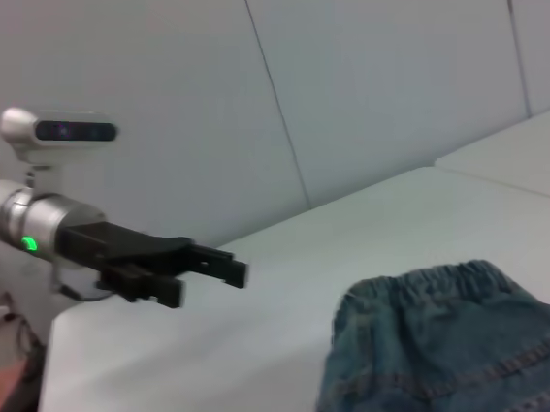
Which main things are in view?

Robot arm, gripper, camera, denim garment, white table, pale wall panels

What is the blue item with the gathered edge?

It is a denim garment with an elastic waistband.

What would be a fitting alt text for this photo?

A robot arm with a black gripper reaches over a white table where a piece of denim clothing lies.

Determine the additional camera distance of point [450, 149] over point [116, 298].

The gap is 13.1 centimeters.

